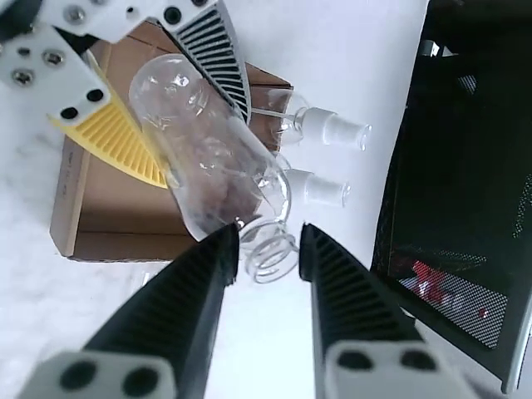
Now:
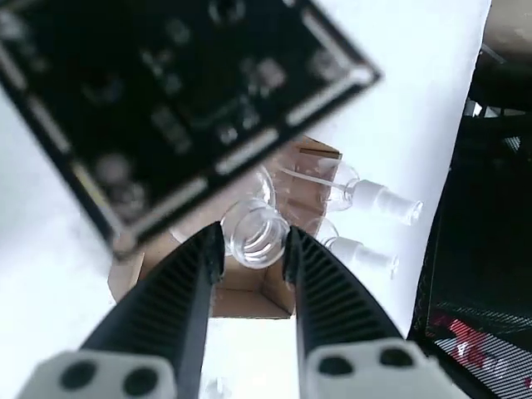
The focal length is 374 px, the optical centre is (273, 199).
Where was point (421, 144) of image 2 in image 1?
[319, 78]
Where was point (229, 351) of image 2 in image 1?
hidden
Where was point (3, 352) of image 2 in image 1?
out of view
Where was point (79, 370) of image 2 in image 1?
on the gripper
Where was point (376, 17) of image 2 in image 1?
out of view
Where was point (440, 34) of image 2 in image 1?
out of view
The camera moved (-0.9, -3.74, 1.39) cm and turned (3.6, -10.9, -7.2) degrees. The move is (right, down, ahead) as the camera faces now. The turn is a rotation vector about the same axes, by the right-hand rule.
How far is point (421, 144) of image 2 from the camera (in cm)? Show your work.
Same point in image 1: (319, 78)
Lens distortion: small
Corrected for the turn = (319, 78) rotated by (-3.6, 10.9, 7.2) degrees = (406, 110)
Parallax in y = 110 - 144 = -34 px
Pixels from centre = 110 - 199 = -89 px
Depth = (focal length · move down - pixels from centre · move ahead) / parallax = (374 · (-3.74) - (-89) · 1.39) / (-34) = (-1398.76 - (-123.71)) / (-34) = -1275.05 / (-34) = 37.5 cm
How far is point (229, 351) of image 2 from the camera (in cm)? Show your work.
Same point in image 1: hidden, so can't triangulate
Estimated depth ≈ 33.3 cm
